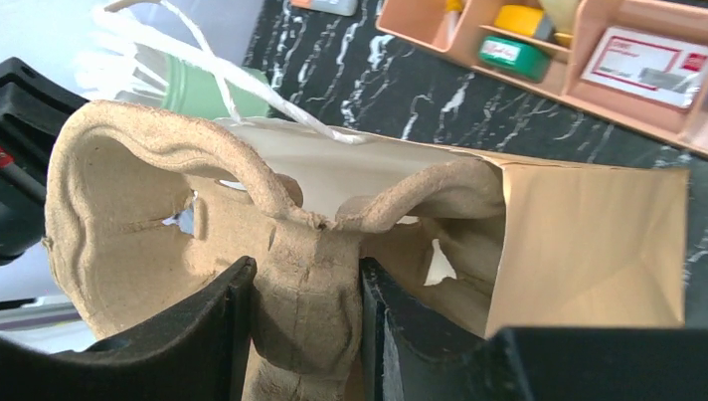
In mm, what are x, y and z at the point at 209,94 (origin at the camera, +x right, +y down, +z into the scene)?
(-194, -142, 570)

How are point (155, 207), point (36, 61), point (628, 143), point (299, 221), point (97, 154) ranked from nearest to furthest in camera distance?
point (299, 221) → point (97, 154) → point (155, 207) → point (628, 143) → point (36, 61)

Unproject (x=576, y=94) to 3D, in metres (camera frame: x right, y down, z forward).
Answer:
(0.167, -0.080, 0.338)

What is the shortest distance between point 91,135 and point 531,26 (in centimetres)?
31.7

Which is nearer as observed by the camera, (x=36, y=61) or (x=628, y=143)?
(x=628, y=143)

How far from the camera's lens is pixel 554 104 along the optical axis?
37.8cm

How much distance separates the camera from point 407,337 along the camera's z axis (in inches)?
3.03

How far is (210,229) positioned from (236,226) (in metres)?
0.01

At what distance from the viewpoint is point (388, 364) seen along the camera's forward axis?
7.5cm

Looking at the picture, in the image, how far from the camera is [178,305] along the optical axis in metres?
0.10

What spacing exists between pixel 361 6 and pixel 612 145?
0.32 meters

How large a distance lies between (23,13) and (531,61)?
1.897ft

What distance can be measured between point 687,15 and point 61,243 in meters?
0.33

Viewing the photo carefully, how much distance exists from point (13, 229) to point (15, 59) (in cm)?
8.6

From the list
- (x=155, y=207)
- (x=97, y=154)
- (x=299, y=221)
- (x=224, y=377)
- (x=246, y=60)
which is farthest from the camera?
(x=246, y=60)

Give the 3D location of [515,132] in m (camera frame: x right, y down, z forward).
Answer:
(0.145, -0.061, 0.399)

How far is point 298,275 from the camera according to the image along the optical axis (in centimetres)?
12.0

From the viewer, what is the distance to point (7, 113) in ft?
0.60

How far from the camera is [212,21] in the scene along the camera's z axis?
25.96 inches

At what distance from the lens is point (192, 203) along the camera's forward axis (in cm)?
17.5

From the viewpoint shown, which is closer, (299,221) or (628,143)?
(299,221)

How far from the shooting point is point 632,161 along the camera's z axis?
13.35 inches

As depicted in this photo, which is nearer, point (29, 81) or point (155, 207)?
point (155, 207)
